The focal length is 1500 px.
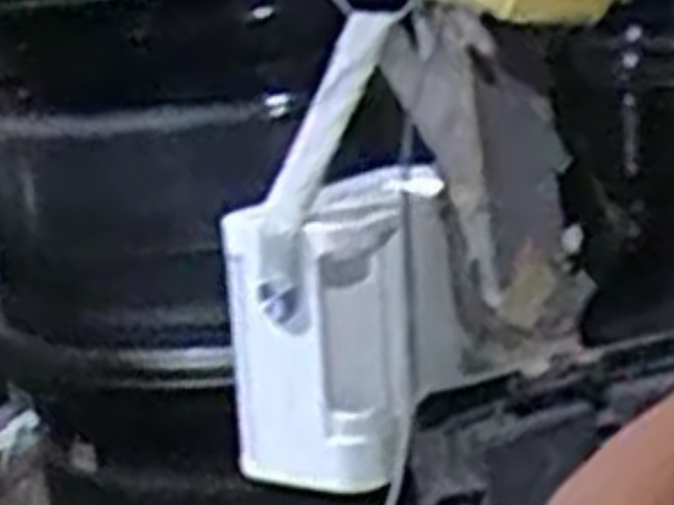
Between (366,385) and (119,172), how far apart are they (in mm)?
330

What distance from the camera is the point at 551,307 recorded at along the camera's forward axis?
0.869 m

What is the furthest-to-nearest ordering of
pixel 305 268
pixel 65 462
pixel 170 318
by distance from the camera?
pixel 65 462 > pixel 170 318 > pixel 305 268

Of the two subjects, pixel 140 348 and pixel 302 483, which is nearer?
pixel 302 483

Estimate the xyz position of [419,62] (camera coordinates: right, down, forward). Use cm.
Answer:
(4.6, -10.6, 84.1)

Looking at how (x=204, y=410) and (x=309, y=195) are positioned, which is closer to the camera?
(x=309, y=195)

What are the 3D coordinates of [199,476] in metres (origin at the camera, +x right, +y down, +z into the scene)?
(-0.104, 0.170, 1.140)

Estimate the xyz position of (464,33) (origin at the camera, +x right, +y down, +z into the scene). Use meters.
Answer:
(0.069, -0.118, 0.807)

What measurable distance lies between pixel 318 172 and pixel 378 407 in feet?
0.441

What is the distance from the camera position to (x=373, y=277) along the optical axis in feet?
2.730

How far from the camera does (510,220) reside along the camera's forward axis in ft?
2.773

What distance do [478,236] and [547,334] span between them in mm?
78

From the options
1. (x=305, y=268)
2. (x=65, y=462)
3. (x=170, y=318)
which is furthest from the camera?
(x=65, y=462)

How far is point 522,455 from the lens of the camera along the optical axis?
85.7 centimetres

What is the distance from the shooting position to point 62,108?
1046 mm

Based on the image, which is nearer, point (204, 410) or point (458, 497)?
point (458, 497)

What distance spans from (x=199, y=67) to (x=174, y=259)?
0.626 feet

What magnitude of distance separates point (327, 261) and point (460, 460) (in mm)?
136

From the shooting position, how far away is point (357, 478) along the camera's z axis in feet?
2.760

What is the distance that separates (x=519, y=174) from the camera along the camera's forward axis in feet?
2.765

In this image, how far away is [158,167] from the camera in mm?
1089

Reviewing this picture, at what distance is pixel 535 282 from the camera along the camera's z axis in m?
0.869

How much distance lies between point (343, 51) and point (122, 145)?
0.909ft
